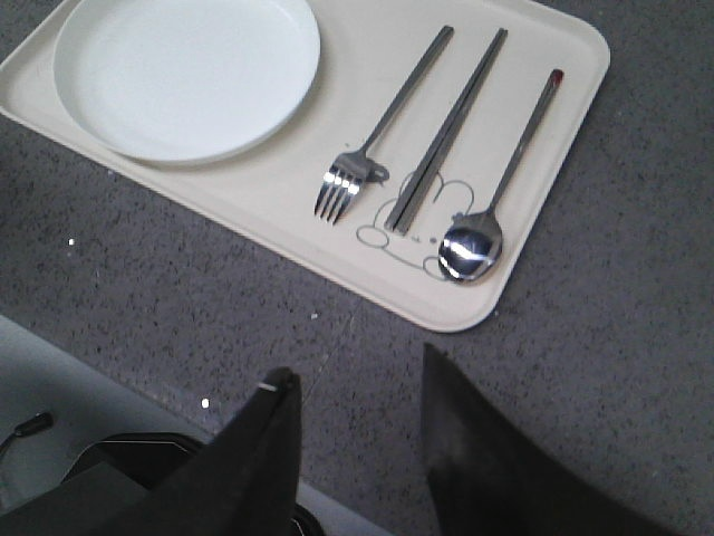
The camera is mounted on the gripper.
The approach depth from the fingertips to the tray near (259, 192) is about 256 millimetres.
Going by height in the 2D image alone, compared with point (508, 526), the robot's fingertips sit higher.
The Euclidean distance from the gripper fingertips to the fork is 264 millimetres.
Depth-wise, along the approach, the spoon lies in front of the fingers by 219 millimetres.
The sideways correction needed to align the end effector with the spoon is 68 millimetres to the right.
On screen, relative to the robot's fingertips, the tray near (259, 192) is higher.
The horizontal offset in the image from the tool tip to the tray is 67 millimetres to the left.
